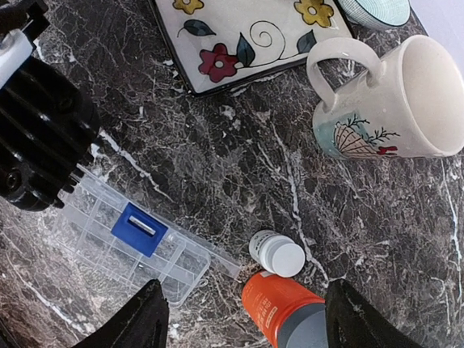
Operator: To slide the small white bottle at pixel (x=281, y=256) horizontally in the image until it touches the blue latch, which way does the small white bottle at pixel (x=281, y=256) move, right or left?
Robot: left
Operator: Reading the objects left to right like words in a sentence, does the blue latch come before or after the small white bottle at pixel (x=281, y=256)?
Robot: before
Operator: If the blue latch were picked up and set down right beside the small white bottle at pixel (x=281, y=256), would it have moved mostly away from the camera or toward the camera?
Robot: away from the camera
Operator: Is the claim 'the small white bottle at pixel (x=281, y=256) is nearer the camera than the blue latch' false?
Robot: yes
